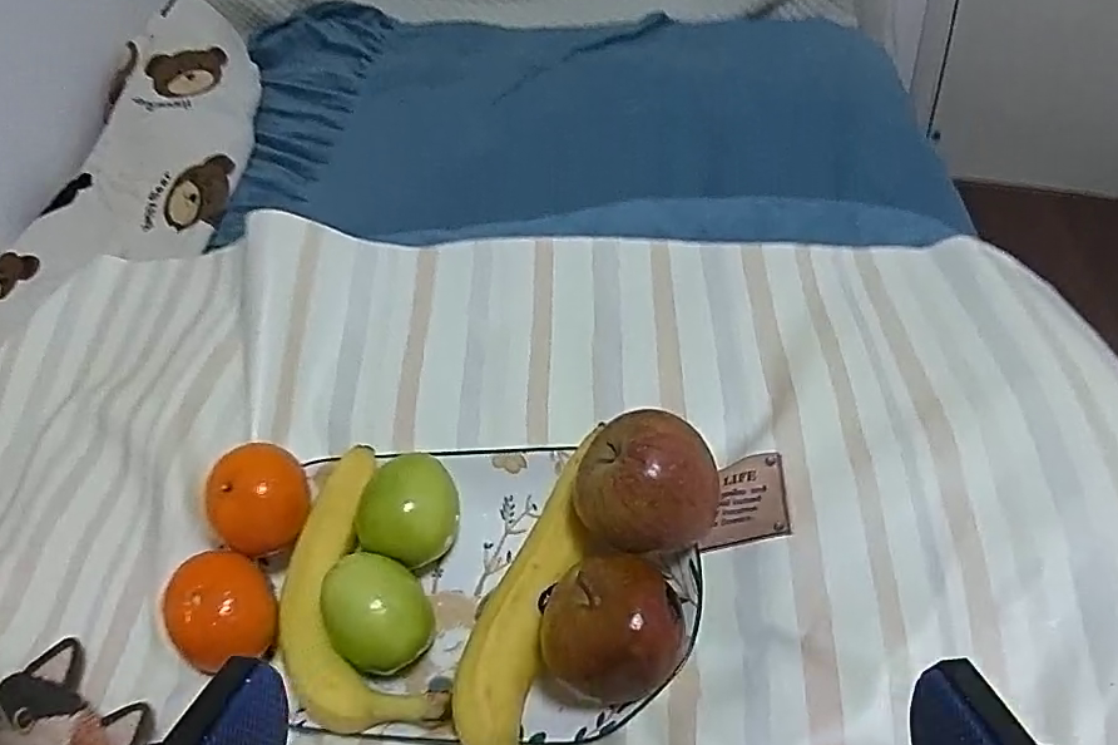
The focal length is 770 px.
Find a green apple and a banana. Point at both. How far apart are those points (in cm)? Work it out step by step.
Green apple: pixel (410, 512), depth ≈ 39.1 cm
Banana: pixel (334, 692), depth ≈ 35.3 cm
Offset across the image ≈ 9.4 cm
Depth offset = 39.1 - 35.3 = 3.8 cm
Distance = √(offset across the image² + depth offset²) = √(9.4² + 3.8²) = 10.1 cm
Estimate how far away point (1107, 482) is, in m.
0.361
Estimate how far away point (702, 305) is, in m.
0.500
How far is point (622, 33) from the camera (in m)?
1.418
